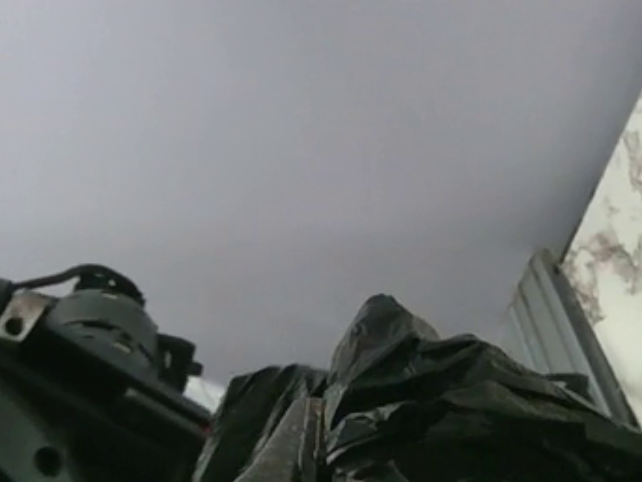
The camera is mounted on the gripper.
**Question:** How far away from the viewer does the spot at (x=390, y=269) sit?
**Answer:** 82.0cm

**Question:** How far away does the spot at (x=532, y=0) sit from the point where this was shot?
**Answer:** 69.6cm

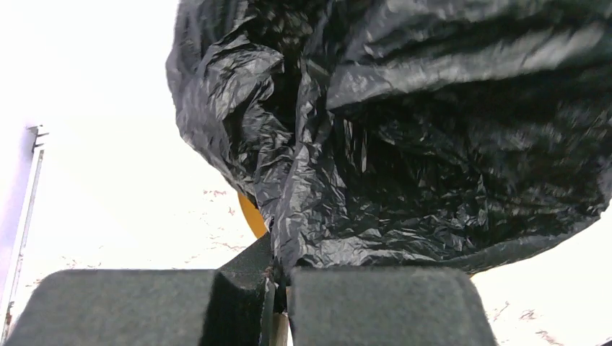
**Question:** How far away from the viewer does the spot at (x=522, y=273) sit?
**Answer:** 46.3cm

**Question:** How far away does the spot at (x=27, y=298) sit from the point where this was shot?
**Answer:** 44.5cm

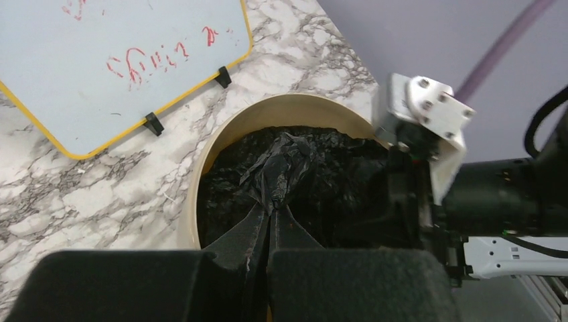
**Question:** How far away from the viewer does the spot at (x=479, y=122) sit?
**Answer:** 66.0cm

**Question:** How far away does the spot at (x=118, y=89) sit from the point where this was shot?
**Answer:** 38.6cm

